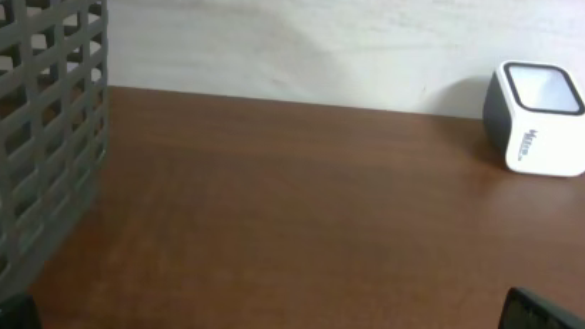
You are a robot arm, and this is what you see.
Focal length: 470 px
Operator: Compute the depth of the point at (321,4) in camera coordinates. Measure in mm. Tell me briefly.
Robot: The point at (321,4) is at a depth of 573 millimeters.
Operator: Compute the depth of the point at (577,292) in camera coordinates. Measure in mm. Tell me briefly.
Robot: The point at (577,292) is at a depth of 364 millimeters.
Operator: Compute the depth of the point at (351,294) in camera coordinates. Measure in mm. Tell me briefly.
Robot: The point at (351,294) is at a depth of 342 millimeters.
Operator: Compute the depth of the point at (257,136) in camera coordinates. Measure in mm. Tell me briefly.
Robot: The point at (257,136) is at a depth of 540 millimeters.
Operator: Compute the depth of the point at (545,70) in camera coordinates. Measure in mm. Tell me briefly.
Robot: The point at (545,70) is at a depth of 550 millimeters.
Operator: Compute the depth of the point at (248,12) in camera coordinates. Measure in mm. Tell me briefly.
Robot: The point at (248,12) is at a depth of 583 millimeters.
